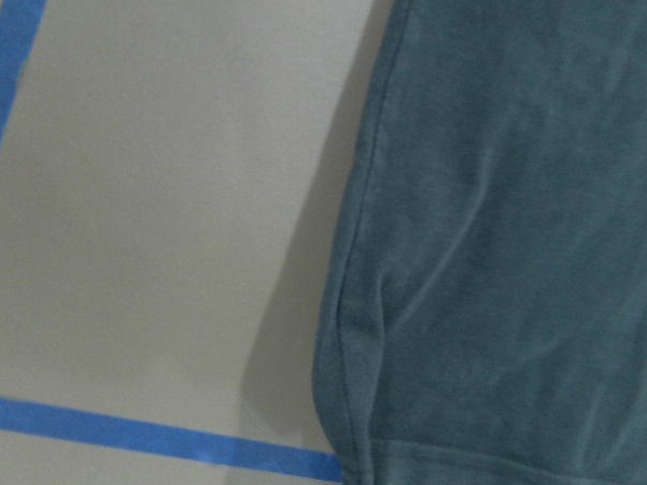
Q1. Has the table @ 186,224 got more than 70 mm of space between it and the camera?
A1. yes

Q2. Quick one: the spot at 588,295 or the spot at 25,257, which is farther out from the camera? Tell me briefly.
A2. the spot at 588,295

Q3. Find the distance between the spot at 438,140 and the camera. Tell me briefly.
A3. Roughly 173 mm.

Q4. Say the depth of the spot at 606,429. Tell me briefly.
A4. About 201 mm.

